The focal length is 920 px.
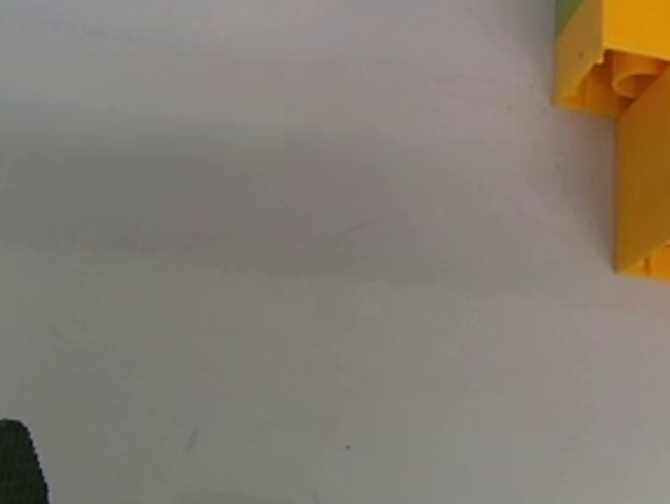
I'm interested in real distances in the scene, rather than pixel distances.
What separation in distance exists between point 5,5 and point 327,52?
68 mm

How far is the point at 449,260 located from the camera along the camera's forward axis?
19.5cm

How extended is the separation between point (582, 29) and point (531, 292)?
59 mm

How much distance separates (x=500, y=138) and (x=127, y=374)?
9.2 cm

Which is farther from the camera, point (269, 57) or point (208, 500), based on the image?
point (269, 57)

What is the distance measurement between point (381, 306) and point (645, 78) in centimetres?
7.6

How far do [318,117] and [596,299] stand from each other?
0.236 ft

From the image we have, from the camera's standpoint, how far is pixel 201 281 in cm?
18.8

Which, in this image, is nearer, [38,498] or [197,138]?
[38,498]

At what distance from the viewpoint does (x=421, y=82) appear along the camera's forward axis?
0.21 m

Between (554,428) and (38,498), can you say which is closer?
(38,498)

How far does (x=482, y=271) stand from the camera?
0.640ft

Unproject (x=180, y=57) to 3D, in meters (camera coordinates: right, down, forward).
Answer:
(-0.033, -0.042, 0.201)

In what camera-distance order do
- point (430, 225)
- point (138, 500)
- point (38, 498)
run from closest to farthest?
point (38, 498), point (138, 500), point (430, 225)

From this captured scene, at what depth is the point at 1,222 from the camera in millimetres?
187

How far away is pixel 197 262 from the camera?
0.620 feet

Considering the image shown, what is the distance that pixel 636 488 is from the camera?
0.611 ft

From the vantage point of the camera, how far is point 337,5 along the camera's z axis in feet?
0.68

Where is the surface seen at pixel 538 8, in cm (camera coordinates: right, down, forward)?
(4.9, -5.9, 21.5)

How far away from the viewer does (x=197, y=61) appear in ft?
0.66

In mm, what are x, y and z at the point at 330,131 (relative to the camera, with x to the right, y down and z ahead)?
(-1, -26, 200)

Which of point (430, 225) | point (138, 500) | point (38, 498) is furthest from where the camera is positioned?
point (430, 225)
